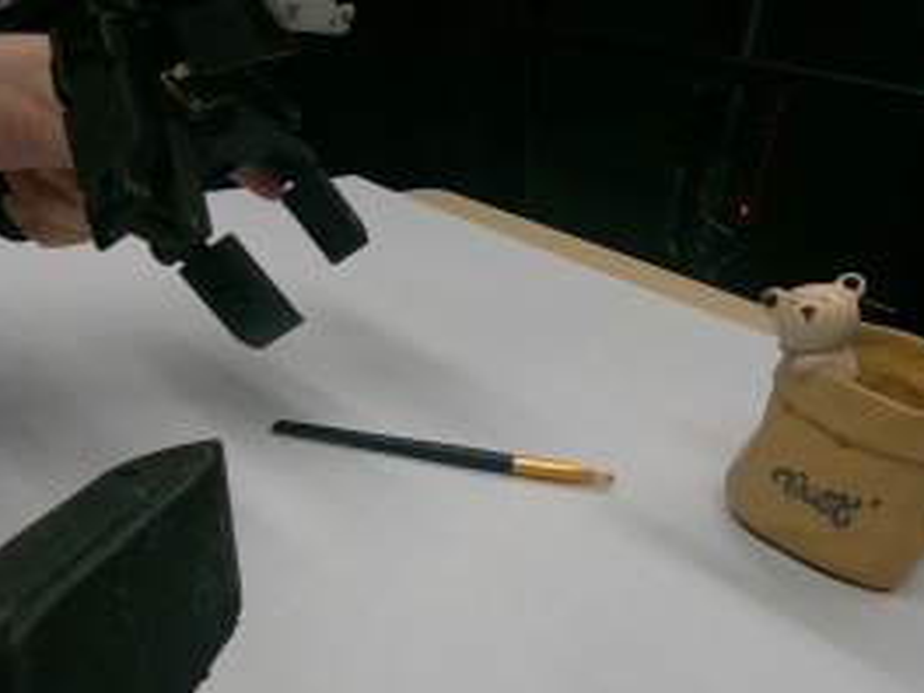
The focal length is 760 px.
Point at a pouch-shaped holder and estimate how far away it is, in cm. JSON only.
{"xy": [852, 470], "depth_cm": 26.3}
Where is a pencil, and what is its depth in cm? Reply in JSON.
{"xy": [442, 453], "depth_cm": 32.7}
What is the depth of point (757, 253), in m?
2.164
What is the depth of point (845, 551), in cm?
27.7
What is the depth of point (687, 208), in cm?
193.9
